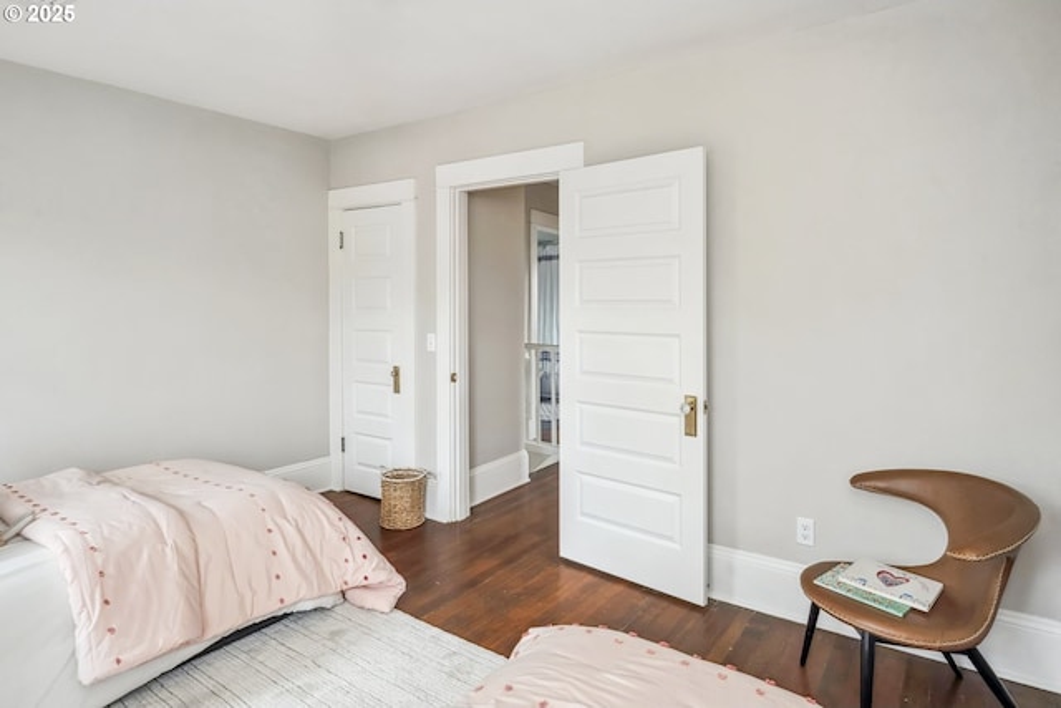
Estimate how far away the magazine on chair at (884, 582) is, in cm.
203.5
